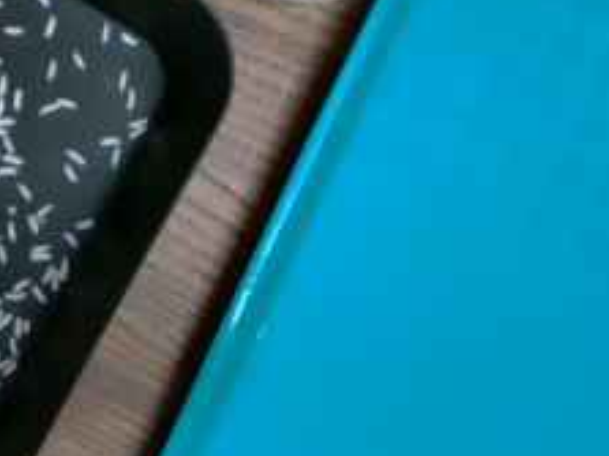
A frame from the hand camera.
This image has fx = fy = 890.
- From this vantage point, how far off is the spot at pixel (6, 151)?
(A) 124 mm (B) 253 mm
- (B)
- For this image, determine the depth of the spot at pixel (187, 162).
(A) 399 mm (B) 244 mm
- (B)
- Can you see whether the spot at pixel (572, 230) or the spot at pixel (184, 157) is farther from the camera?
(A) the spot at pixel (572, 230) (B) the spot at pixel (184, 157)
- (A)
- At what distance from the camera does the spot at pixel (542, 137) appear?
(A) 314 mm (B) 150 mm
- (A)
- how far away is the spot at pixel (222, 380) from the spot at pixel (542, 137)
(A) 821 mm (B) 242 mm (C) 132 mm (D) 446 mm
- (C)
